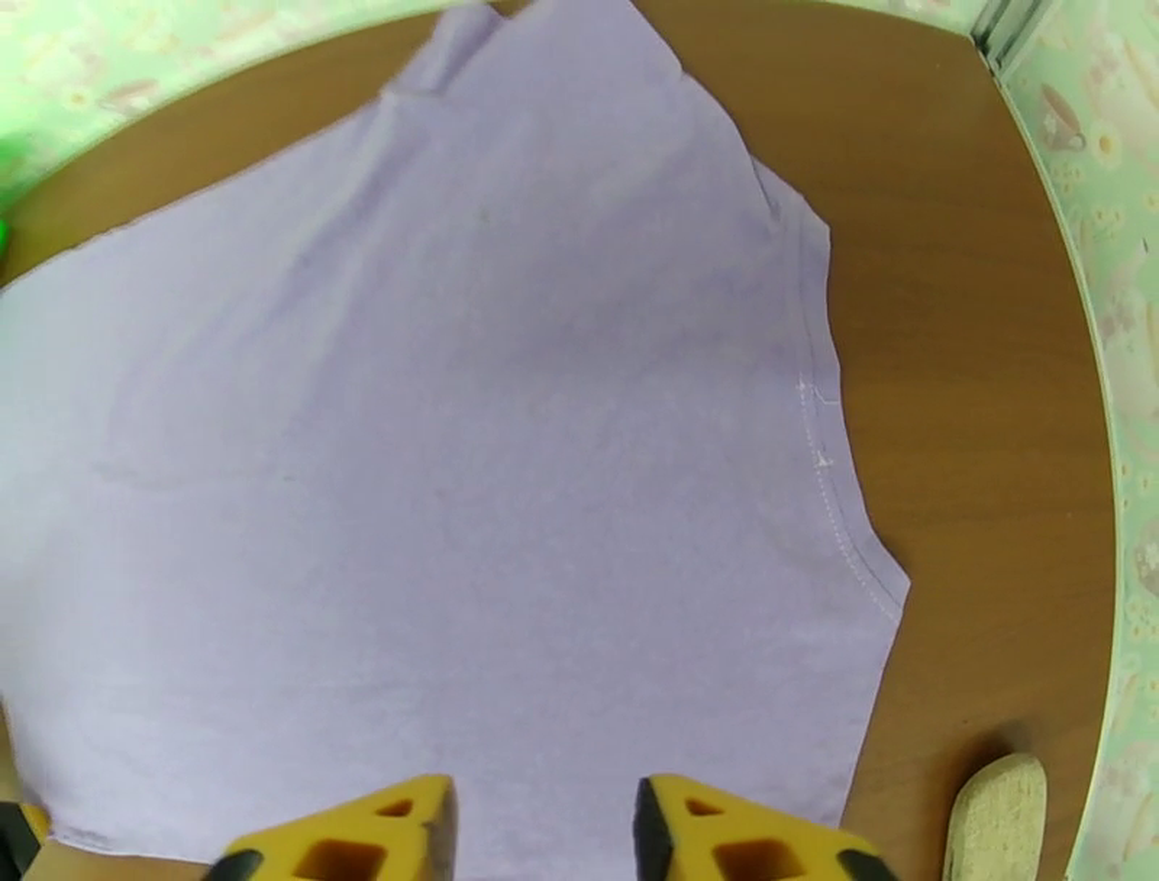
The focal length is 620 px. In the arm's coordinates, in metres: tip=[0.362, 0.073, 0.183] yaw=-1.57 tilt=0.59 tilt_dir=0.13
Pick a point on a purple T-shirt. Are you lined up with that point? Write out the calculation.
Purple T-shirt: at (435, 435)
Where the gripper would land: (598, 638)
Error right in the picture: about -0.072 m
Error up in the picture: about 0.089 m
Picture right, in the arm's axes = (cos(yaw), sin(yaw)) = (cos(-1.57), sin(-1.57)) = (0.001, -1.000)
Picture up, in the arm's axes = (-sin(yaw), cos(yaw)) = (1.000, 0.001)
Move = error right * picture right + error up * picture up = -0.072 * (0.001, -1.000) + 0.089 * (1.000, 0.001) = (0.089, 0.072) m
Goal = tip + move = (0.362, 0.073) + (0.089, 0.072) = (0.451, 0.145) m
Length of the move = sqrt(0.089^2 + 0.072^2) = 0.114 m
Lined up (within 0.02 m)? 0.114 >= 0.02, so no
